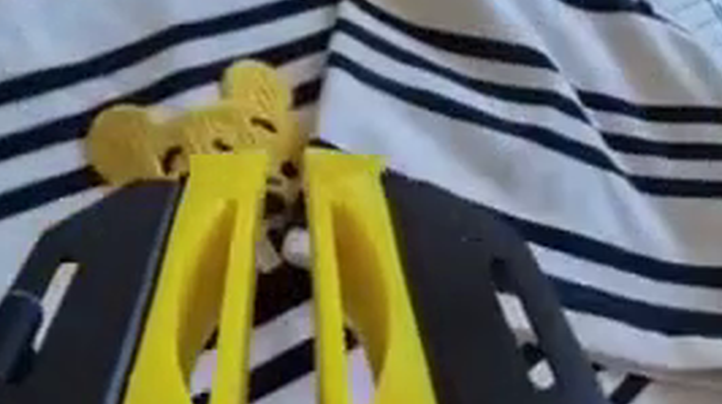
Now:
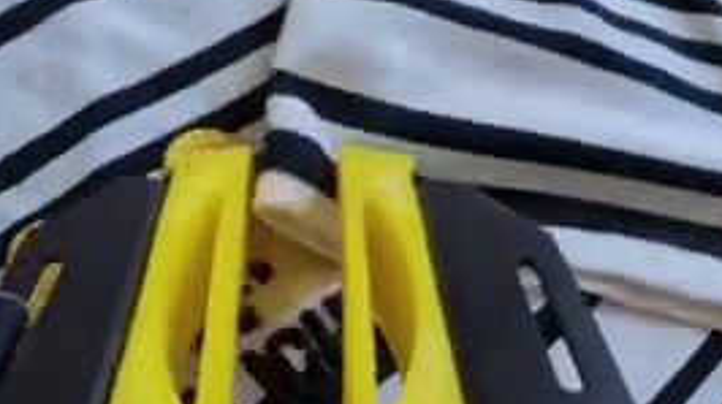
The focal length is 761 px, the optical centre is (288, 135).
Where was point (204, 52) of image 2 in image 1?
[259, 8]
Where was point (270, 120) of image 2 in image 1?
[306, 70]
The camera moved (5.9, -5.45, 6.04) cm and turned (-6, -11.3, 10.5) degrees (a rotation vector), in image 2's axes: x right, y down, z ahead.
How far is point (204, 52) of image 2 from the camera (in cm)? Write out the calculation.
Same point in image 1: (259, 8)
Lens distortion: small
Corrected for the turn = (259, 8) rotated by (6, 11.3, -10.5) degrees = (379, -83)
Disparity in x = 379 - 204 = 175 px
Pixels from centre = 379 - 288 = 91 px
Depth = (focal length · move right - pixels from centre · move ahead) / disparity = (761 · 5.9 - 91 · 6.04) / 175 = (4489.9 - 549.64) / 175 = 3940.26 / 175 = 22.5 cm
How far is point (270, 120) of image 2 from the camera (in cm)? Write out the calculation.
Same point in image 1: (306, 70)
Lens distortion: small
Corrected for the turn = (306, 70) rotated by (6, 11.3, -10.5) degrees = (439, -30)
Disparity in x = 439 - 270 = 169 px
Pixels from centre = 439 - 288 = 151 px
Depth = (focal length · move right - pixels from centre · move ahead) / disparity = (761 · 5.9 - 151 · 6.04) / 169 = (4489.9 - 912.04) / 169 = 3577.86 / 169 = 21.2 cm
